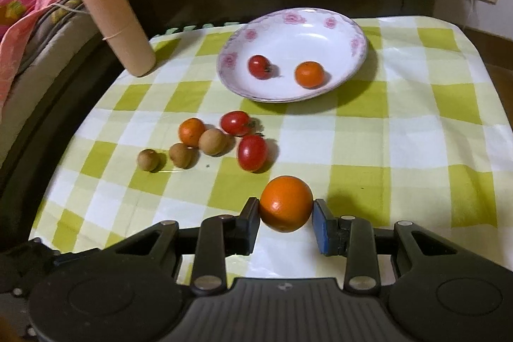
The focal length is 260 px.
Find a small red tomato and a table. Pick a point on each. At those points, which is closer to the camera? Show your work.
Small red tomato: pixel (258, 67), depth ≈ 30.4 cm
Table: pixel (417, 124), depth ≈ 24.4 cm
Depths: 24.4 < 30.4
Closer to the camera: table
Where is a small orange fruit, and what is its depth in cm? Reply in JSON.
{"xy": [309, 74], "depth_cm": 27.9}
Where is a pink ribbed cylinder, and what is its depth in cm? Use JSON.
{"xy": [117, 25], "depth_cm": 30.2}
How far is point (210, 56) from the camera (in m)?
0.38
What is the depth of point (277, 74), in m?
0.32
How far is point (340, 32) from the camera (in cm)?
32.3
